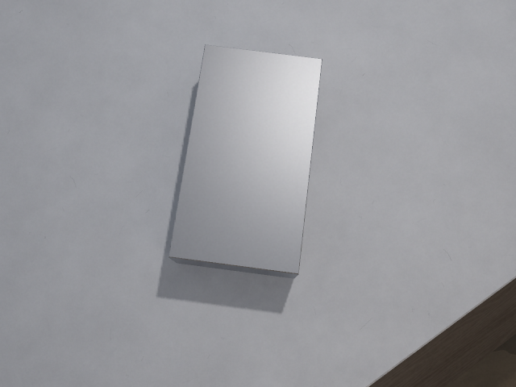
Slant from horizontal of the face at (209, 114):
0 degrees
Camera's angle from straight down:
14 degrees
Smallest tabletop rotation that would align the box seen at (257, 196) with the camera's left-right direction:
83 degrees
